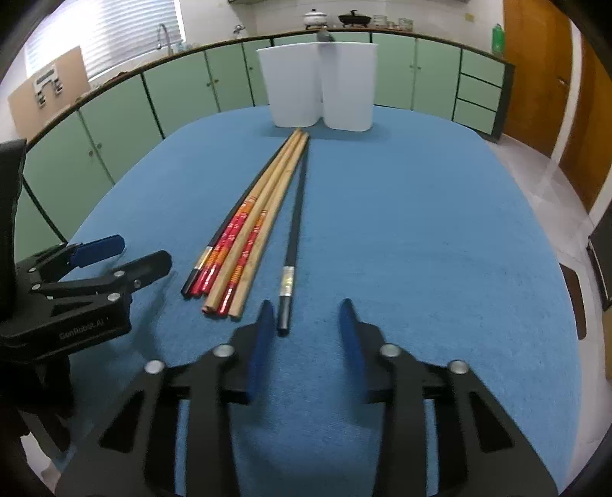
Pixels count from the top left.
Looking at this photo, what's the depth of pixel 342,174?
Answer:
Around 0.208 m
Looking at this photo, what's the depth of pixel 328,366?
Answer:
Around 0.107 m
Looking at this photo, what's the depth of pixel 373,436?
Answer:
Around 0.081 m
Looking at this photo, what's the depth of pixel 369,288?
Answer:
Around 0.133 m
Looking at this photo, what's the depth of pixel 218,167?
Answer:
Around 0.243 m
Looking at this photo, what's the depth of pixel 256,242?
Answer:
Around 0.155 m
